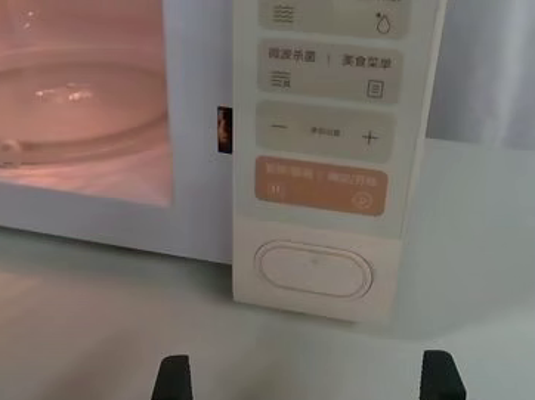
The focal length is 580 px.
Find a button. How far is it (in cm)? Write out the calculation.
Pixel: (312, 270)
Opposite edges: (256, 259), (373, 279)
Size in pixels = sqrt((373 - 256)^2 + (279 - 259)^2) = 119 px
True size: about 5.7 cm
Distance from the camera = focal length * true size / size in pixels = 580 * 5.7 / 119 = 27.8 cm
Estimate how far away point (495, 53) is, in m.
0.57
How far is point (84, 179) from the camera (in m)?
0.34
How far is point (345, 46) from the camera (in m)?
0.23
